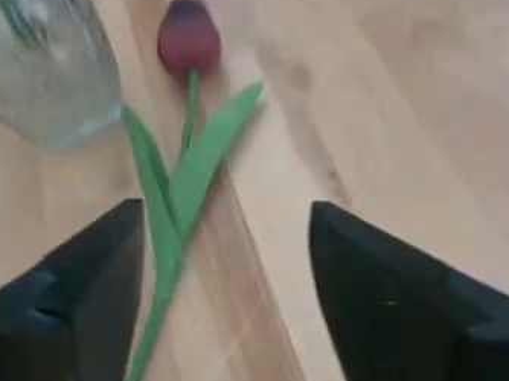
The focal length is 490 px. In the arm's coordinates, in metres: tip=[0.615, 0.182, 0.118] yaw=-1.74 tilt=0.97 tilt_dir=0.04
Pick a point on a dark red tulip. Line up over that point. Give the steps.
Dark red tulip: at (188, 35)
Going straight down, the gripper lands at: (290, 324)
Gap right in the image ~ -0.032 m
Gap up in the image ~ 0.136 m
Image right, in the arm's axes = (cos(yaw), sin(yaw)) = (cos(-1.74), sin(-1.74)) = (-0.168, -0.986)
Image up, in the arm's axes = (-sin(yaw), cos(yaw)) = (0.986, -0.168)
Move = gap right * image right + gap up * image up = -0.032 * (-0.168, -0.986) + 0.136 * (0.986, -0.168) = (0.139, 0.009) m
Goal = tip + move = (0.615, 0.182) + (0.139, 0.009) = (0.754, 0.191) m
Distance to move = sqrt(0.139**2 + 0.009**2) = 0.139 m
Lined up already (within 0.02 m)? 0.139 >= 0.02, so no
